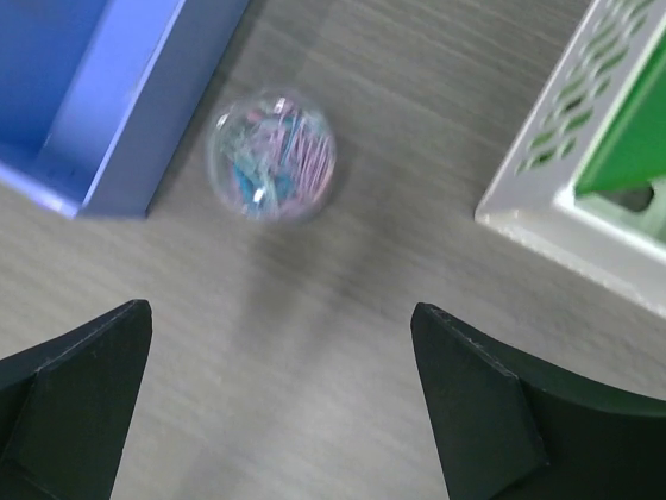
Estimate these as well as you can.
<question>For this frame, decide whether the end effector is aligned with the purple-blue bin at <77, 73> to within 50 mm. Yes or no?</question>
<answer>no</answer>
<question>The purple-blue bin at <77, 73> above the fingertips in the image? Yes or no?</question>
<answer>Yes.</answer>
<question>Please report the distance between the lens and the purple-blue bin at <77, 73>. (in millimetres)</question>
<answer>Approximately 253 mm.</answer>
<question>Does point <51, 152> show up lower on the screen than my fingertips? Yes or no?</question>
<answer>No.</answer>
